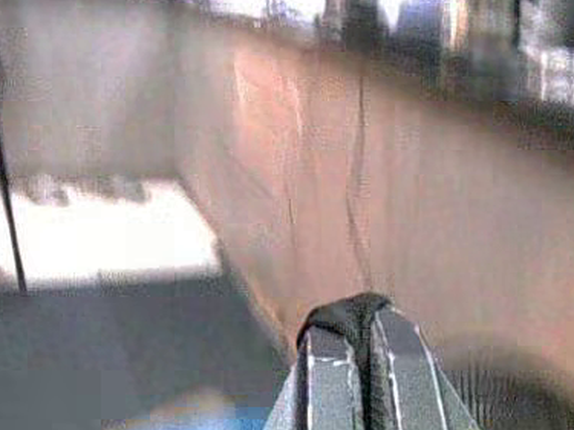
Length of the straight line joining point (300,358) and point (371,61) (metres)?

0.950

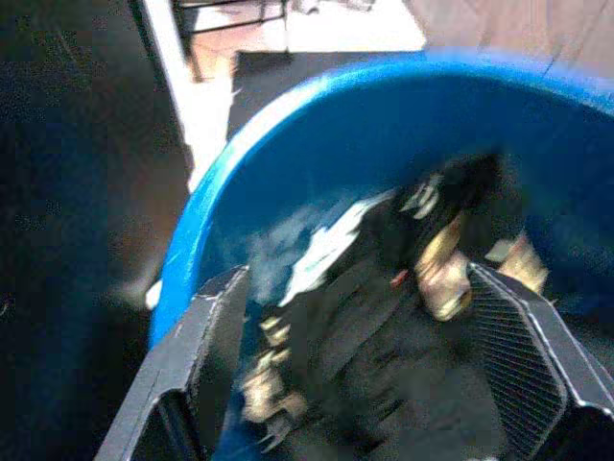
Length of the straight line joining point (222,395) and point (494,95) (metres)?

0.263

